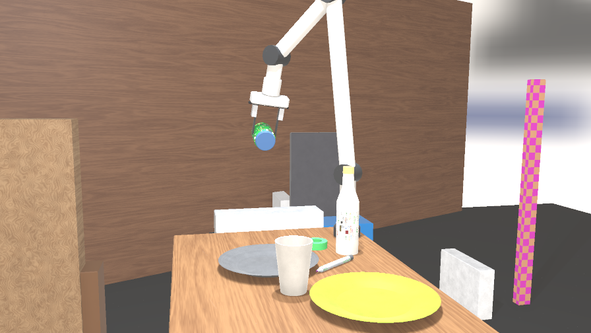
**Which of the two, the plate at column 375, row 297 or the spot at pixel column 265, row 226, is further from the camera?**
The spot at pixel column 265, row 226

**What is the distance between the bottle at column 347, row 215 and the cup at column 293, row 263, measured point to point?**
0.32 metres

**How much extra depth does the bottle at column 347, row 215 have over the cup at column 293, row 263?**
0.28 metres

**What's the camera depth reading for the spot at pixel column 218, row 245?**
1.37 metres

